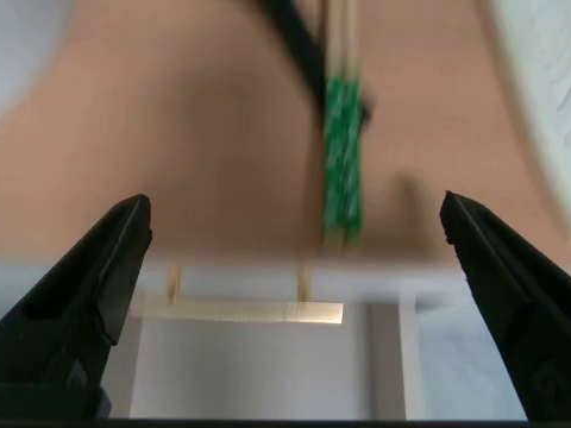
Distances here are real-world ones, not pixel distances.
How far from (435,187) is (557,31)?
0.106 m

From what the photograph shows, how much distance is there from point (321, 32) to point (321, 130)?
0.173 ft

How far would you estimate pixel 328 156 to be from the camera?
169mm

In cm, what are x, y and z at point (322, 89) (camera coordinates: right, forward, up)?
(1.7, 18.3, 5.8)

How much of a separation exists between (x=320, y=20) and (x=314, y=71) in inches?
1.19

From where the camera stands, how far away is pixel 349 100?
17.5cm

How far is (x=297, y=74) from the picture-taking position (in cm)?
19.0

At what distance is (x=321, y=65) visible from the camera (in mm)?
186

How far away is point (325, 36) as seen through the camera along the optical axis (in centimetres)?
19.0

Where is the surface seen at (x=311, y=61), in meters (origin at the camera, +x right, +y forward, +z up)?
(0.012, 0.186, 0.073)

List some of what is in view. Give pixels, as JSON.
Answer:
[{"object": "white utensil", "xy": [557, 107]}]

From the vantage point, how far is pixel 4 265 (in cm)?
15.6

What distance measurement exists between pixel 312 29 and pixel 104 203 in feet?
0.427

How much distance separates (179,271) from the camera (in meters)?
0.155

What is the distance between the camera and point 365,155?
172 millimetres
